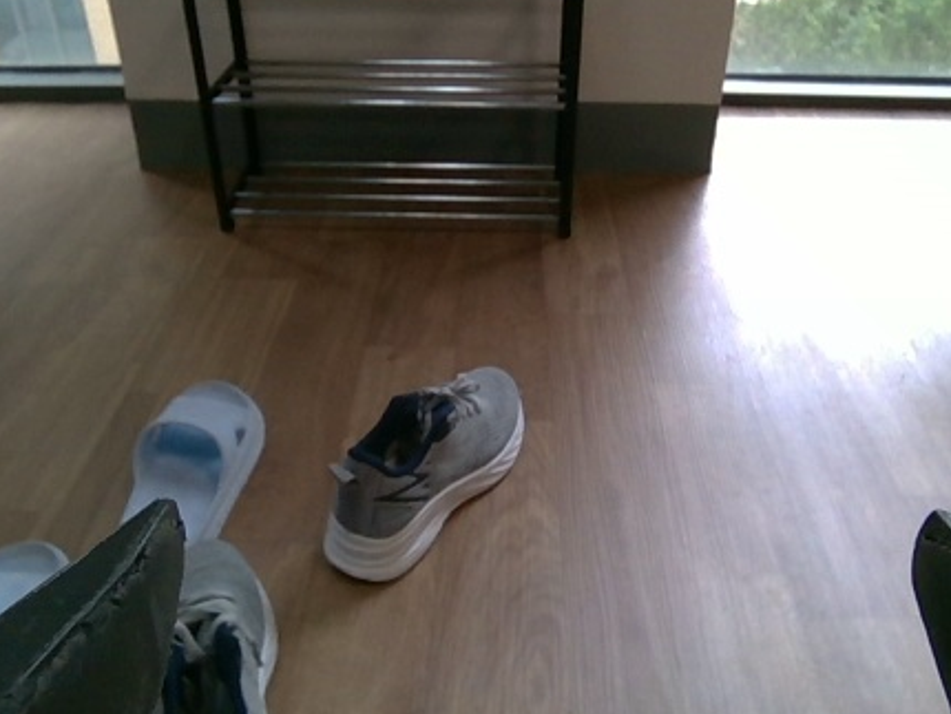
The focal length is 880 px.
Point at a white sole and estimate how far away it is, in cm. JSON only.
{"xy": [368, 558], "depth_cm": 70.1}
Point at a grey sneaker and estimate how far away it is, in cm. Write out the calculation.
Position in the image: (441, 445)
Endpoints: (327, 557), (509, 376)
Apparent span = √((509 - 327)² + (557 - 376)²) = 257 px
Actual span ≈ 23.3 cm
Depth = focal length · actual span / apparent span = 880 · 23.3 / 257 = 79.8 cm
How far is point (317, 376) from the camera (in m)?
0.947
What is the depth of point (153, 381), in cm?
93.8
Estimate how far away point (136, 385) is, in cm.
93.0
